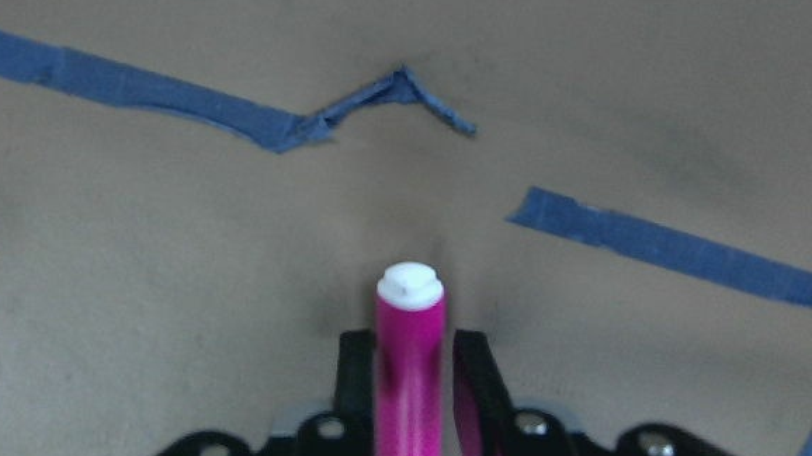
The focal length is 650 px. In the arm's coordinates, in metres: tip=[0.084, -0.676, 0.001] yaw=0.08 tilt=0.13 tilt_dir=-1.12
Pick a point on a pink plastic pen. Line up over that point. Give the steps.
Pink plastic pen: at (412, 420)
Spot straight below the gripper: (414, 378)
Error right in the picture: about -0.002 m
Error up in the picture: about -0.002 m
Picture right, in the arm's axes = (cos(yaw), sin(yaw)) = (cos(0.08), sin(0.08)) = (0.997, 0.080)
Picture up, in the arm's axes = (-sin(yaw), cos(yaw)) = (-0.080, 0.997)
Move = error right * picture right + error up * picture up = -0.002 * (0.997, 0.080) + (-0.002) * (-0.080, 0.997) = (-0.002, -0.002) m
New position = tip + move = (0.084, -0.676) + (-0.002, -0.002) = (0.082, -0.678) m
Length of the move = sqrt((-0.002)^2 + (-0.002)^2) = 0.003 m
Already lined up (within 0.02 m)? 0.003 < 0.02, so yes
